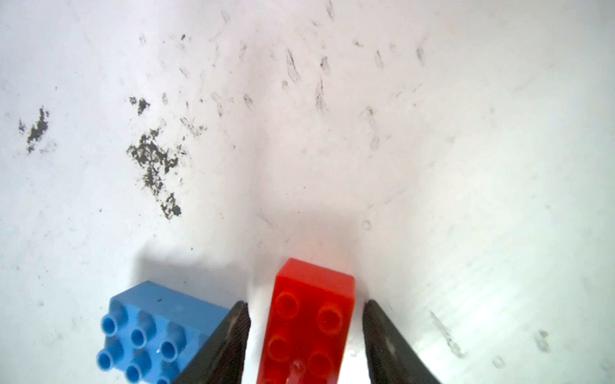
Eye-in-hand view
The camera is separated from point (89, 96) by 13 centimetres.
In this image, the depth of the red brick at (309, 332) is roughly 8 centimetres.
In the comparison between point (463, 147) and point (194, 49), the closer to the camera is point (463, 147).
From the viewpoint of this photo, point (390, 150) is 9 centimetres away.
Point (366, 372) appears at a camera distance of 10 centimetres.
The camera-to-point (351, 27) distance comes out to 10 centimetres.
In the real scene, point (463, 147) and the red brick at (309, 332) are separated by 9 centimetres, point to point.
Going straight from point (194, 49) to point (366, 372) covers 17 centimetres.
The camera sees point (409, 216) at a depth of 9 centimetres.
